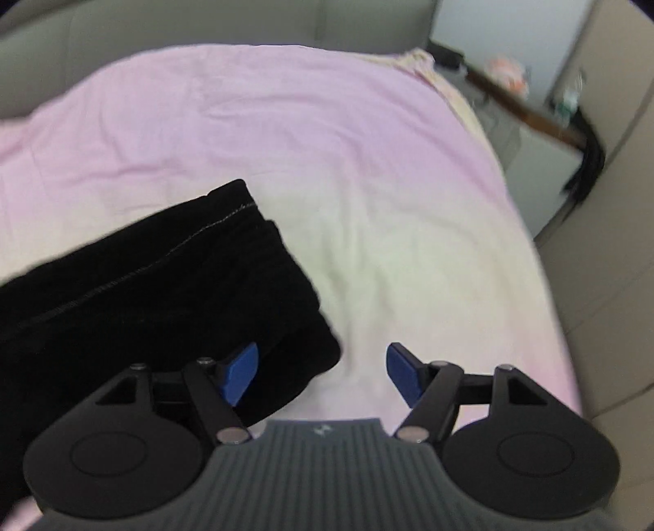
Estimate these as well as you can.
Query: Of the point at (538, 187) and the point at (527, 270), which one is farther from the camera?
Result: The point at (538, 187), I'd say.
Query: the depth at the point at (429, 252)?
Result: 26.4 cm or so.
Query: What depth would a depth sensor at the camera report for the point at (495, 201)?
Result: Approximately 32.3 cm.
